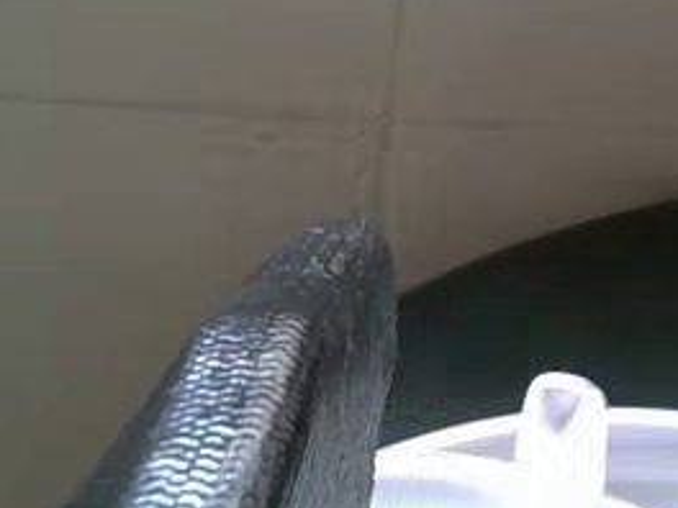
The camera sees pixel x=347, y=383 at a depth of 3.2 inches.
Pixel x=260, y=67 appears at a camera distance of 12.1 inches.
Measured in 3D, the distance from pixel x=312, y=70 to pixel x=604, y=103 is 3.6 inches.
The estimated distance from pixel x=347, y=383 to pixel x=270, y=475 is 0.7 inches.
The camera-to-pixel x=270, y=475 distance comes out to 2.5 inches.
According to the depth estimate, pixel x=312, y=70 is 12.1 inches from the camera.
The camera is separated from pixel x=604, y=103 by 12.5 inches.
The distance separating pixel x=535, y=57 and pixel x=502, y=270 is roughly 2.7 inches.
